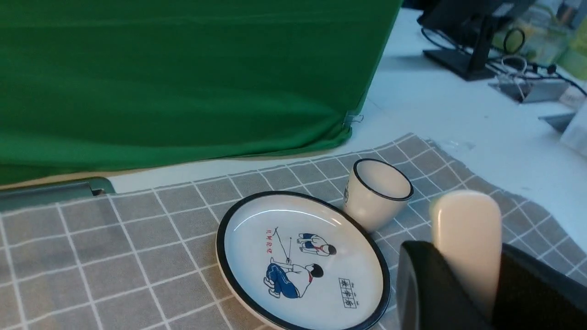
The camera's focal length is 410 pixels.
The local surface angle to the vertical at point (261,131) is 3°.
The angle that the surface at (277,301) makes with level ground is 3°.
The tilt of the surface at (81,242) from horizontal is 1°.
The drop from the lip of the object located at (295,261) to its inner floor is 2.0 cm.
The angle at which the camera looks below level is 34°.
